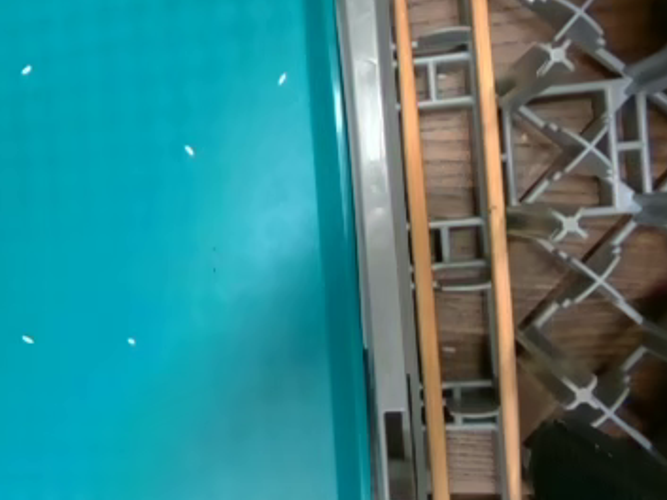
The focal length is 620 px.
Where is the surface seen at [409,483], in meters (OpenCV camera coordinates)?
(0.023, 0.073, 0.200)

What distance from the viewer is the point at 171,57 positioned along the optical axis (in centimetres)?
29.1

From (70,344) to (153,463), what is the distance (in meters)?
0.075

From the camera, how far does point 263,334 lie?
0.298 metres

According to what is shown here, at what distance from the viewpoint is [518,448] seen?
267mm

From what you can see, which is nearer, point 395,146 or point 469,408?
point 395,146

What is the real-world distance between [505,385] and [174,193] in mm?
172

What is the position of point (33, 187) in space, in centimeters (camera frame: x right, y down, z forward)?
(-15.6, -3.2, 30.1)

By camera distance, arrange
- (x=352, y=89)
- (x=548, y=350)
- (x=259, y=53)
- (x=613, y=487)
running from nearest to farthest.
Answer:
(x=613, y=487)
(x=352, y=89)
(x=548, y=350)
(x=259, y=53)

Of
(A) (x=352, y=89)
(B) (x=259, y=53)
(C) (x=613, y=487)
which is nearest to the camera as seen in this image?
(C) (x=613, y=487)

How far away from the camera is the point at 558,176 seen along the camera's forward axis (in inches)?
10.67

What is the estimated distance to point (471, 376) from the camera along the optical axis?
0.945 ft

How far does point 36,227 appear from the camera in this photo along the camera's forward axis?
0.302 metres

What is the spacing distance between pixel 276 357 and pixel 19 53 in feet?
0.673

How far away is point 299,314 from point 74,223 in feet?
0.407

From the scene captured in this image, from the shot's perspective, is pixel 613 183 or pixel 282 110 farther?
pixel 282 110

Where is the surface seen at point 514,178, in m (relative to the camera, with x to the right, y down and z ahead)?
(0.076, -0.031, 0.275)

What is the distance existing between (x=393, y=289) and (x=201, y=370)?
14.4cm

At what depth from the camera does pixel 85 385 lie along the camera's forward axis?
1.005ft

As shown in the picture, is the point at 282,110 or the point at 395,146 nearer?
the point at 395,146

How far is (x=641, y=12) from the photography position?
267 mm

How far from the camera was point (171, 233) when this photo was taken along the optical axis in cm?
29.7

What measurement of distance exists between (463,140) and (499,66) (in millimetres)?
38
